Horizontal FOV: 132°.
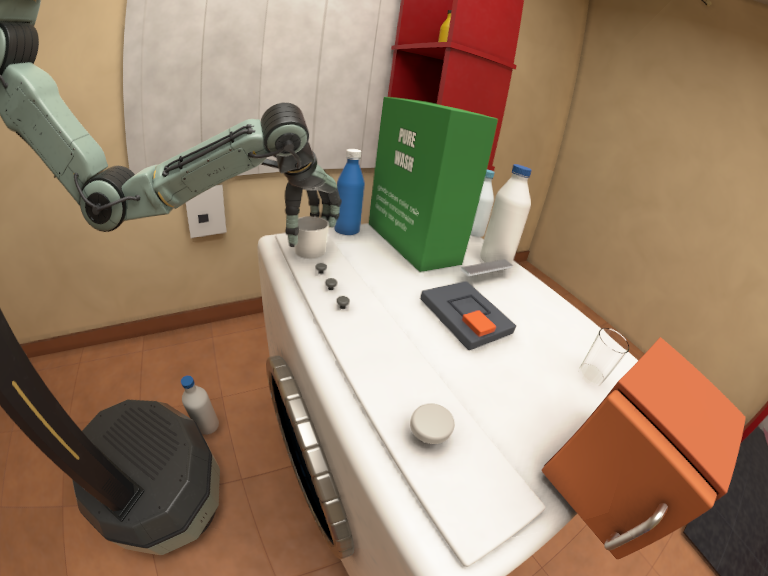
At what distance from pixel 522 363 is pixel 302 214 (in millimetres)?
1406

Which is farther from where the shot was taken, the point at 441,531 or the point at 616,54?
the point at 616,54

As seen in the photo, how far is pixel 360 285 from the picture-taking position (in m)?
0.65

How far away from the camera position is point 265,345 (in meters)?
1.64

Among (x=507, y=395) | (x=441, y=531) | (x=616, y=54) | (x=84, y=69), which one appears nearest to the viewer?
(x=441, y=531)

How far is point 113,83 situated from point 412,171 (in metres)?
1.32

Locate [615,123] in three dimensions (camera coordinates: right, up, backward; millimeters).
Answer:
(1688, 1200, -1801)

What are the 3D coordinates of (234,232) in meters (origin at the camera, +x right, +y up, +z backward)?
(-0.747, 0.277, -1.531)

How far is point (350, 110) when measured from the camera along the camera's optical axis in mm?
1430

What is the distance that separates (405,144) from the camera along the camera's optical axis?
696 mm

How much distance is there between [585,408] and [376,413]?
349mm

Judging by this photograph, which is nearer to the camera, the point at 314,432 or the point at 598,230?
the point at 314,432

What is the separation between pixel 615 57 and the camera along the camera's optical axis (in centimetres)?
159.4

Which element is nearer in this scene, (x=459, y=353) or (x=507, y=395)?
(x=507, y=395)

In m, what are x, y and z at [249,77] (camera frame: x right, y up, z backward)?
(-0.569, 0.890, -1.129)

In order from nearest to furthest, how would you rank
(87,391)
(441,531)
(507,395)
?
(441,531) → (507,395) → (87,391)

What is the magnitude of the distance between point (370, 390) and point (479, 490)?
199 millimetres

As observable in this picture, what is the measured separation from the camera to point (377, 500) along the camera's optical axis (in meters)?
0.33

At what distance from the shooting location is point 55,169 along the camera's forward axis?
1.116ft

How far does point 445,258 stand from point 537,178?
2104 mm

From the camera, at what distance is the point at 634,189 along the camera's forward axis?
1.82 meters

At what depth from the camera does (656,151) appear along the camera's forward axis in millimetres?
1585

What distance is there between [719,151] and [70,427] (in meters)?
3.10
